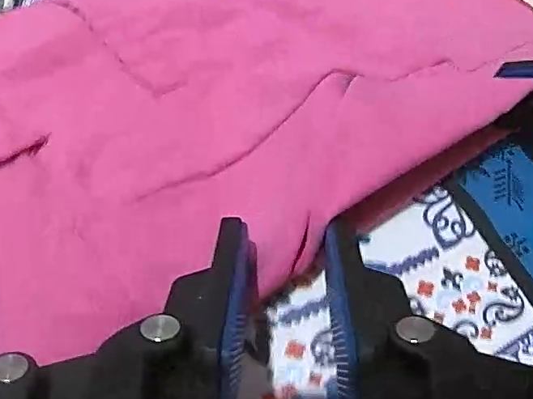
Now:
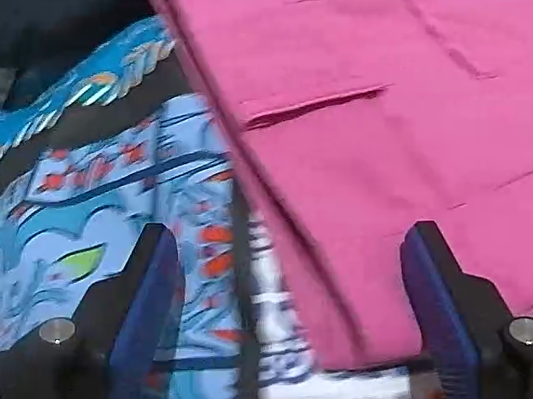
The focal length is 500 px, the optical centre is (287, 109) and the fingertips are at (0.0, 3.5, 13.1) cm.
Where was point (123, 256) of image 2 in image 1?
out of view
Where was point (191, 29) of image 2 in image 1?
out of view
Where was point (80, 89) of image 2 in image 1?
out of view
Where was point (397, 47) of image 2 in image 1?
[78, 90]
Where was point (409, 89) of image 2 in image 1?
[82, 128]
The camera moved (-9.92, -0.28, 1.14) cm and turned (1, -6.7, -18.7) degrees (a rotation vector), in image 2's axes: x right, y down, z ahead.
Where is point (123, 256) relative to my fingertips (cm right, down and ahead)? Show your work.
Same point in image 1: out of view, so can't triangulate
Estimated depth ~ 14.8 cm
Right of the camera ~ -5.2 cm
Down from the camera ~ 4.7 cm
From the fingertips = (right, down, depth) - fingertips = (-5.2, 4.7, 14.8) - (0.0, 3.5, 13.1) = (-5.2, 1.2, 1.7) cm
Is that point where the fingertips would close? no
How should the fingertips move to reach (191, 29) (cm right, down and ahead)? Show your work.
Same point in image 1: out of view, so can't triangulate
Estimated depth ~ 17.0 cm
Right of the camera = (x - centre x) * depth / focal length = (191 - 287) * 17.0 / 500 = -3.3 cm
Down from the camera = (y - centre y) * depth / focal length = (29 - 109) * 17.0 / 500 = -2.7 cm
From the fingertips = (right, down, depth) - fingertips = (-3.3, -2.7, 17.0) - (0.0, 3.5, 13.1) = (-3.3, -6.2, 3.9) cm
Is that point where the fingertips would close? no
